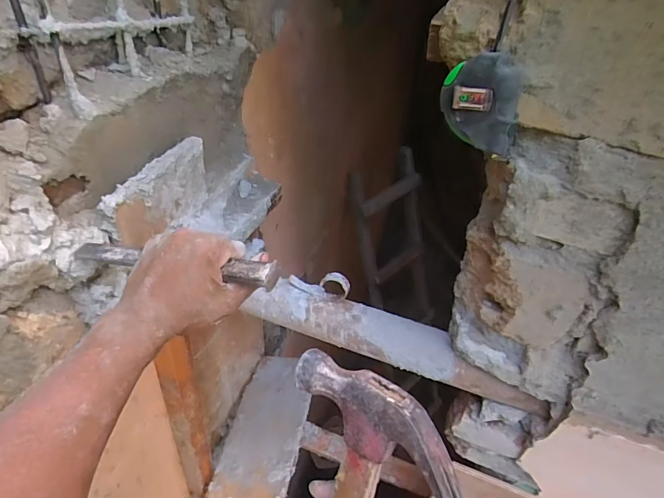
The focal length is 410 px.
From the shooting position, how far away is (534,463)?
0.599 meters

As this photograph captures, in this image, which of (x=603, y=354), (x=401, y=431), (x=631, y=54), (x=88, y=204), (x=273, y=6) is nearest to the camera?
(x=401, y=431)

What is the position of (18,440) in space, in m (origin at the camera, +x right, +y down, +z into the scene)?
(-0.175, 0.107, 0.229)

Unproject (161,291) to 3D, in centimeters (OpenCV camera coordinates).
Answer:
(-14.6, 3.6, 34.9)

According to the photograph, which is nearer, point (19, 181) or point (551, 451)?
point (19, 181)

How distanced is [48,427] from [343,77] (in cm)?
130.0

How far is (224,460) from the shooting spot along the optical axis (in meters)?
0.953

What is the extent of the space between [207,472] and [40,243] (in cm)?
67.4

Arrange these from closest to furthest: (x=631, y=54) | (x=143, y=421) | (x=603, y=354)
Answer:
(x=631, y=54)
(x=603, y=354)
(x=143, y=421)

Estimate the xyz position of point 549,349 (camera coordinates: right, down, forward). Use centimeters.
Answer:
(26.9, 12.4, 50.1)

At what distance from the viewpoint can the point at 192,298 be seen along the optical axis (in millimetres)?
354

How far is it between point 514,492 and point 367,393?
592 mm

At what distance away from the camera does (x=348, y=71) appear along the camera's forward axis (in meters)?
1.400

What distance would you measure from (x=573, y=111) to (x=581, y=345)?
27.7cm

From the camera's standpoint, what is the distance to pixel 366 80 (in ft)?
5.021

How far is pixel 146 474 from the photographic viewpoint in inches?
27.48

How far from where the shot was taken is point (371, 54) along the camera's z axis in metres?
1.505

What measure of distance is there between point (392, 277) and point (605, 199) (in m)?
2.011

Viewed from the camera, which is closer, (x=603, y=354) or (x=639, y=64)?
(x=639, y=64)

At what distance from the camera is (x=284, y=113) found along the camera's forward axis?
39.20 inches

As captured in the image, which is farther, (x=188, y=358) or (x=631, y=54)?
(x=188, y=358)

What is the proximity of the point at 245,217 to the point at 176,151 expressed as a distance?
6.77 inches

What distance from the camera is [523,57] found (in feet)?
1.153
